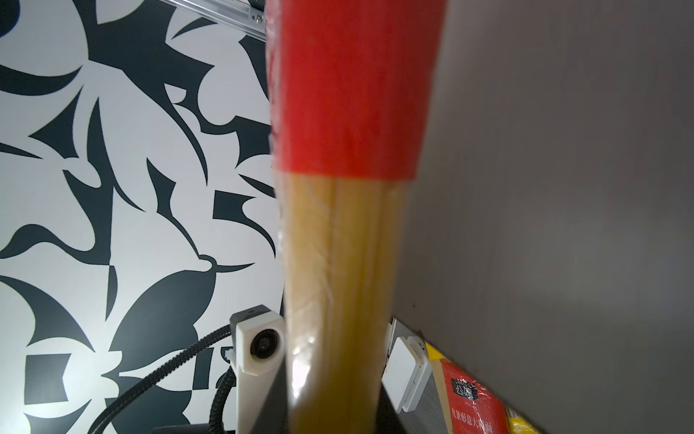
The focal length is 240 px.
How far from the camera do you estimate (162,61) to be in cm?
43.8

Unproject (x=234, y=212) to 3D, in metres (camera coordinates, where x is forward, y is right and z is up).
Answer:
(0.519, -0.206, 0.013)

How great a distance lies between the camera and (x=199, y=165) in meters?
0.483

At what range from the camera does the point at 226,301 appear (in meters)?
0.540

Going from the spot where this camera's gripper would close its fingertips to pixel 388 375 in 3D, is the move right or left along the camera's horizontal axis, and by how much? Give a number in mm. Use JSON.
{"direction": "right", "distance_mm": 127}

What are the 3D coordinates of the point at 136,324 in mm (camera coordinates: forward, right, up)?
(486, -389, -196)

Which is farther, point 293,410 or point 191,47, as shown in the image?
point 191,47

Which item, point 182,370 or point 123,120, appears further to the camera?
point 182,370

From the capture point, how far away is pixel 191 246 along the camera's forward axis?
1.641 ft

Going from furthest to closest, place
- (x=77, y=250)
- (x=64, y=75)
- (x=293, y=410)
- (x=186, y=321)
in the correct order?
(x=186, y=321), (x=77, y=250), (x=64, y=75), (x=293, y=410)

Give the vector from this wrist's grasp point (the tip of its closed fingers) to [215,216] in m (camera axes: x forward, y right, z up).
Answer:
(0.413, -0.240, 0.057)

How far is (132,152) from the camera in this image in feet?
1.453

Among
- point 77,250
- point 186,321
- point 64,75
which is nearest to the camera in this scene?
point 64,75

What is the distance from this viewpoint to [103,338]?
0.470 metres

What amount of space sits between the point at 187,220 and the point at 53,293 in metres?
0.246

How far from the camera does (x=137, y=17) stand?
417 mm

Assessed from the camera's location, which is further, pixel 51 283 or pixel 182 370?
pixel 182 370

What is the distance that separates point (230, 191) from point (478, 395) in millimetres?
542

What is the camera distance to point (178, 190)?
1.564ft

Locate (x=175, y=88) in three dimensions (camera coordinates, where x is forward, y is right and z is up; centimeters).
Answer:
(45.0, -28.9, 22.7)

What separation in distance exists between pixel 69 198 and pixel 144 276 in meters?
0.174

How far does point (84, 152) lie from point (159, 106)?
143mm

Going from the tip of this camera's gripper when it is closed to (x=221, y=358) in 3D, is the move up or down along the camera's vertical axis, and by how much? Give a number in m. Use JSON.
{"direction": "down", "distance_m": 0.245}

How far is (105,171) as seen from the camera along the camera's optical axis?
0.434 m

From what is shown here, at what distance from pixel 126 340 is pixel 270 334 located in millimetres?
498

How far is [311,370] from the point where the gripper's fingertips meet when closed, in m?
0.040

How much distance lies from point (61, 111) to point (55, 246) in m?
0.217
